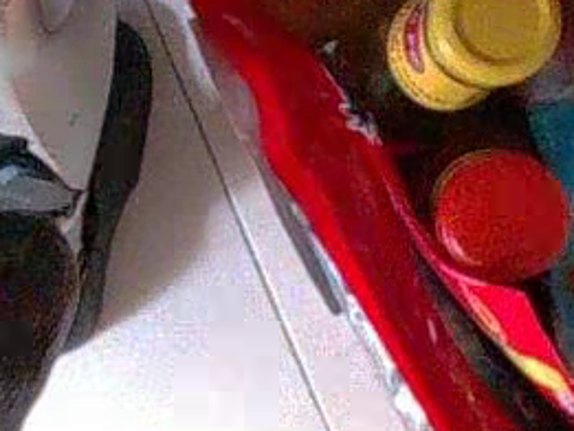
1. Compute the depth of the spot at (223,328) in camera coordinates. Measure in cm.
63.1 centimetres
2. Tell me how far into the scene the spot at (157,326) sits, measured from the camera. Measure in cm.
62.9 centimetres
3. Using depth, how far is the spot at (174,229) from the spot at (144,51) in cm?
12.3 centimetres
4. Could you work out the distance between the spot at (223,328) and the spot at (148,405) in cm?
7.6 centimetres
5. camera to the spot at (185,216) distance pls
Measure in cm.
62.0 centimetres
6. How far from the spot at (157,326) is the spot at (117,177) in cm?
11.3 centimetres
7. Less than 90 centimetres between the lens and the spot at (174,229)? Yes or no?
yes
